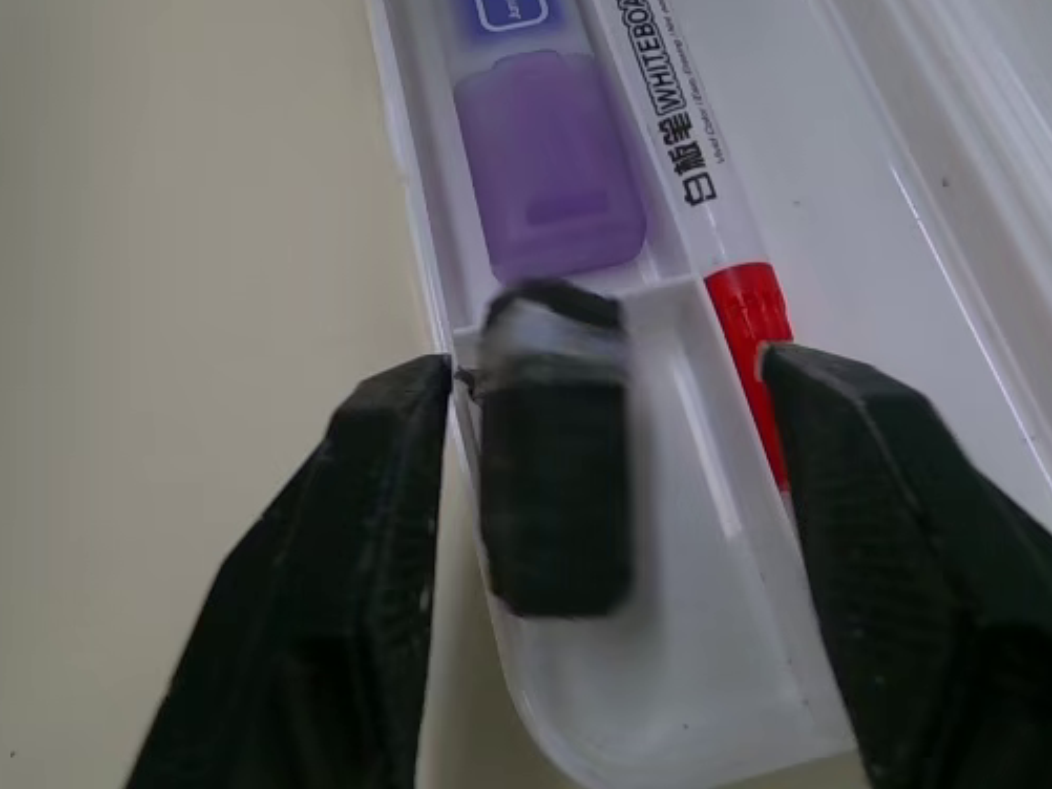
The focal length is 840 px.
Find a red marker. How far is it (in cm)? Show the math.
Position in the image: (677, 120)
Endpoints: (659, 175), (725, 149)
Size in pixels = √((725 − 659)² + (175 − 149)²) = 71 px
Physical size ≈ 1.2 cm
Distance from the camera = focal length × physical size ÷ size in pixels = 840 × 1.2 ÷ 71 = 14.2 cm
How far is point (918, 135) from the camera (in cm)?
14.8
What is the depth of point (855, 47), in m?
0.156
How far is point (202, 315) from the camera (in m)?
0.147
